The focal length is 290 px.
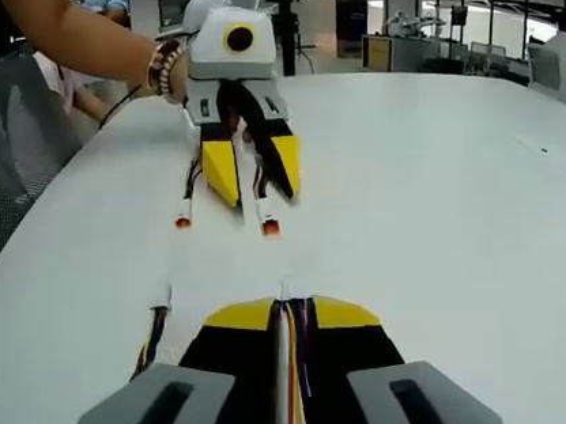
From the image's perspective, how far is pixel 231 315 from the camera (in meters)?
0.098

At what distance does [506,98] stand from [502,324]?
25.06 inches

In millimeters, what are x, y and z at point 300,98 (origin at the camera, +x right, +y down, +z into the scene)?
(28, -185, 445)

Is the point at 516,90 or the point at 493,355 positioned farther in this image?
the point at 516,90

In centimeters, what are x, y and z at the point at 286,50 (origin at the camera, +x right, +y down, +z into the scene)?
(0.9, -46.1, 73.5)

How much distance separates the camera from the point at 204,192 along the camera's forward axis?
0.723ft

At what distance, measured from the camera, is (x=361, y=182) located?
0.721 feet

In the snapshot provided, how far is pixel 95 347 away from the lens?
10.9 cm

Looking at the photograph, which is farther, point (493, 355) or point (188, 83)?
point (188, 83)

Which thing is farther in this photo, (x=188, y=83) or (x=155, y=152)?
(x=155, y=152)

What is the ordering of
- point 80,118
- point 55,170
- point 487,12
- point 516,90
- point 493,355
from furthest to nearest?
point 487,12 > point 80,118 > point 516,90 > point 55,170 > point 493,355

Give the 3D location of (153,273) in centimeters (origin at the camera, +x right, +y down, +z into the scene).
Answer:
(-7.4, 3.7, 15.2)

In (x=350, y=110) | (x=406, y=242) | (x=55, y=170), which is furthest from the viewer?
(x=350, y=110)

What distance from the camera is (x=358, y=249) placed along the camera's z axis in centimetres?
16.2

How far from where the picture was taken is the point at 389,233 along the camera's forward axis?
170 mm

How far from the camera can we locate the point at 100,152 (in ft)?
1.008

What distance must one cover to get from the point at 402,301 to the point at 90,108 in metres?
1.007

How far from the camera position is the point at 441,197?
196 millimetres

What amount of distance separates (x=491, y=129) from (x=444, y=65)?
4747 mm

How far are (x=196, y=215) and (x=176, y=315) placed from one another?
8.4cm

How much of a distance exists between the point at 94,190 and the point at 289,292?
0.209 meters

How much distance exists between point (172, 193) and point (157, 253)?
0.070 meters

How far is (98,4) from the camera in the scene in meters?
0.918
